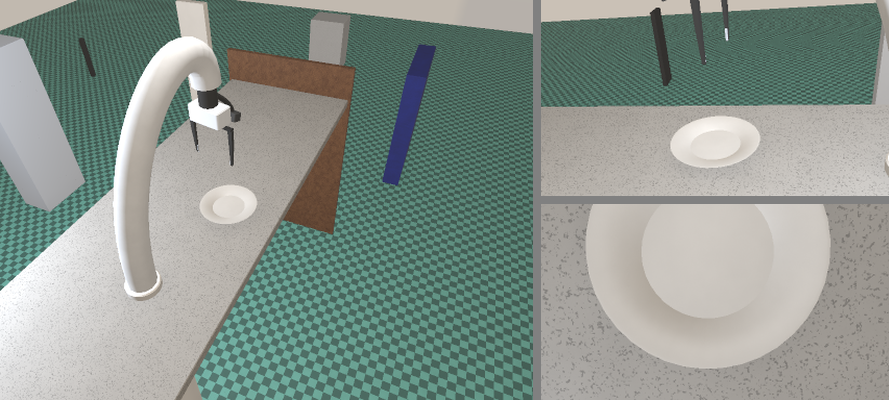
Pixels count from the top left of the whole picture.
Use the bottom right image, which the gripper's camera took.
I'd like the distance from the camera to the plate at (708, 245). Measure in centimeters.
~27.7 cm
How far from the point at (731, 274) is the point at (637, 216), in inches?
~3.1 in
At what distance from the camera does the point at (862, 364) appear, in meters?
~0.308 m
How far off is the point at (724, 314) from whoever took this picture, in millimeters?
~292 mm
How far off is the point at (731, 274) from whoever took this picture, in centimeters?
~28.3 cm
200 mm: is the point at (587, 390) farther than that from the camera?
yes
